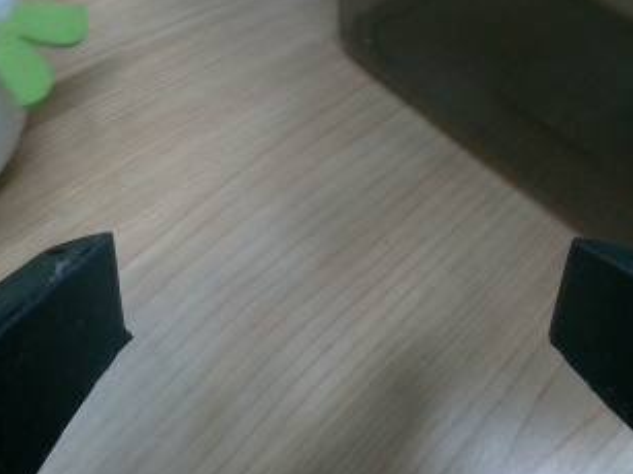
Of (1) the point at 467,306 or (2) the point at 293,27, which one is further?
(2) the point at 293,27

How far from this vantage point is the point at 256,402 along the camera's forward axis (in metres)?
0.126

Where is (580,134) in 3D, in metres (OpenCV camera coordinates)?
(0.104, -0.040, 0.181)

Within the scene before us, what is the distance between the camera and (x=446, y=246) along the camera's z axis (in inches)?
6.07

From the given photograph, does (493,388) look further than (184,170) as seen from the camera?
No

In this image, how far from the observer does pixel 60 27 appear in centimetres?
14.0

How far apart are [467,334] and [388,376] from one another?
2.8cm

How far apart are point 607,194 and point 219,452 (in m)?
0.159

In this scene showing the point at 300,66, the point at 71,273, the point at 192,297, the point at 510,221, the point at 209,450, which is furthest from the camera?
the point at 300,66

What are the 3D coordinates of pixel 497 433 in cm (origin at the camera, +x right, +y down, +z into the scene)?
(5.0, 5.5, 12.7)

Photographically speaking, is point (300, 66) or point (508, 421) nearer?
point (508, 421)

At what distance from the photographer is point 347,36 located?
0.667ft

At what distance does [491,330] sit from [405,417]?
3.9cm

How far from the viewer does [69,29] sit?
142mm

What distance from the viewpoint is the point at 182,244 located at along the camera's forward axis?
0.148 m

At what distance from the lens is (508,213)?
162mm

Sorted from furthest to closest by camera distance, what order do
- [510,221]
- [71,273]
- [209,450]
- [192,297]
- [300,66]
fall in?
[300,66]
[510,221]
[192,297]
[209,450]
[71,273]

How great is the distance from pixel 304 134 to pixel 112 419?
0.385ft

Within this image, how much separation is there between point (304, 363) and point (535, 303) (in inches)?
3.01

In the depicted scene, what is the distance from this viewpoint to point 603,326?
0.080 meters

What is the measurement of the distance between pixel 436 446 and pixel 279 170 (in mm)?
103

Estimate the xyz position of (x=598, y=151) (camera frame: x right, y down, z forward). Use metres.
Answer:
(0.109, -0.033, 0.178)

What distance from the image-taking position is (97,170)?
0.530 ft
